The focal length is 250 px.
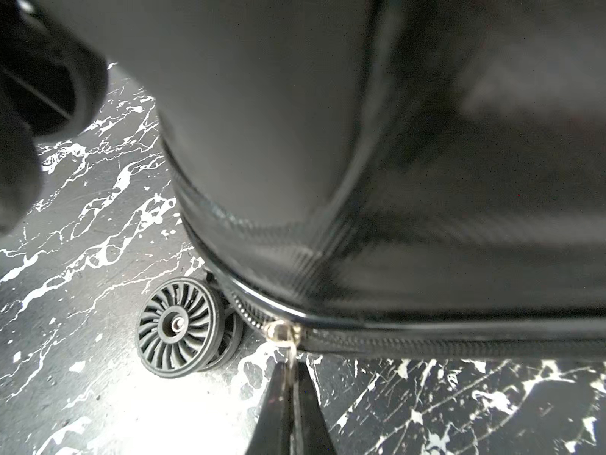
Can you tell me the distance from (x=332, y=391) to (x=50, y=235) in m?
0.266

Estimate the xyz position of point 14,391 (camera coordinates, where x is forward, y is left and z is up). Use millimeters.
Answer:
(164, 195, -103)

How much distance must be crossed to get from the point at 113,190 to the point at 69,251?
63mm

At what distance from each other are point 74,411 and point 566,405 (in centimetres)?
30.4

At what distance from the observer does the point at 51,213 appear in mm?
230

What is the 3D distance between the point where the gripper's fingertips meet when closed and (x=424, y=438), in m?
0.109

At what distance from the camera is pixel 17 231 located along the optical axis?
0.222 meters

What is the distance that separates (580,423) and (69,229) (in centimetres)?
39.0

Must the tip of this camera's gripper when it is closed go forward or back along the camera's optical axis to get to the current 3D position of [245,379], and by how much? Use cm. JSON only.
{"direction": "forward", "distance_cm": 7.0}

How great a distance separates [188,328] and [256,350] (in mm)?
47

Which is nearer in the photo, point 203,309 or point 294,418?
point 294,418

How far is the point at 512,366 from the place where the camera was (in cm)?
16.5

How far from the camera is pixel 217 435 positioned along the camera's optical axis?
0.495 feet

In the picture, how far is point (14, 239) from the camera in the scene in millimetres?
218

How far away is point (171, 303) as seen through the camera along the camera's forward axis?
6.35 inches

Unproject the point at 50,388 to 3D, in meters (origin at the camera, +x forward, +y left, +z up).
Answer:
(0.164, 0.170, -0.101)

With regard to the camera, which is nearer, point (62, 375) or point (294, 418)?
point (294, 418)

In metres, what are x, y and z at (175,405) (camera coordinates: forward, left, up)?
(0.159, 0.082, -0.106)

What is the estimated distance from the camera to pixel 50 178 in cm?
25.0

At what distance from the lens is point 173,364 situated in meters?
0.147

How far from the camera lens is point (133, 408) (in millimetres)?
158

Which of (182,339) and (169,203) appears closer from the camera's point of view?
(182,339)

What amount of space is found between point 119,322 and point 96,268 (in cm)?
5.2

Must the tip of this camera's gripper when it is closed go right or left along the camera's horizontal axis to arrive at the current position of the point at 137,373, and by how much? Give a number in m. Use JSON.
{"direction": "left", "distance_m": 0.110}

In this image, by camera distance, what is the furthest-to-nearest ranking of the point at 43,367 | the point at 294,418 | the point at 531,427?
the point at 43,367 → the point at 531,427 → the point at 294,418

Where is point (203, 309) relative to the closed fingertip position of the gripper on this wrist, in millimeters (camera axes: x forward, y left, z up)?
(64, 61, 3)

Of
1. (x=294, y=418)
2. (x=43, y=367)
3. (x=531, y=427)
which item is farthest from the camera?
(x=43, y=367)
